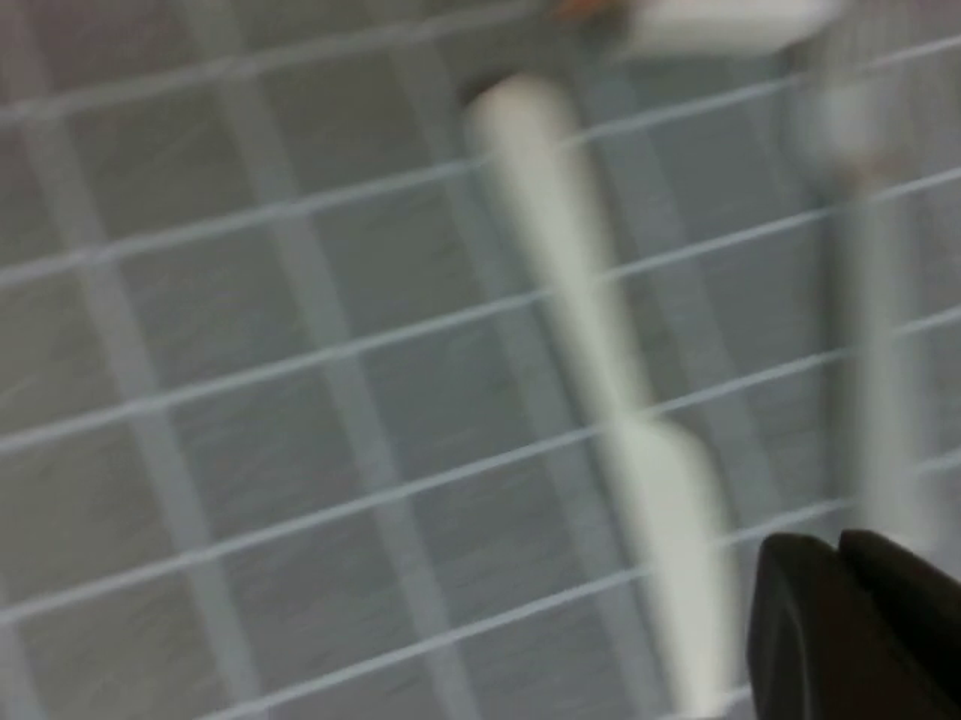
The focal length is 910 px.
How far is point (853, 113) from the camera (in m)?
0.285
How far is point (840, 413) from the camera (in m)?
0.268
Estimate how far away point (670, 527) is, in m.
0.253
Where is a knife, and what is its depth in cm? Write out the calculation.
Pixel: (601, 375)
Opposite edges: (514, 78), (730, 690)
Apparent size = √((730 − 514)² + (690 − 78)²) = 649 px
True size ≈ 18.2 cm
Depth = focal length × true size ÷ apparent size = 910 × 18.2 ÷ 649 = 25.5 cm
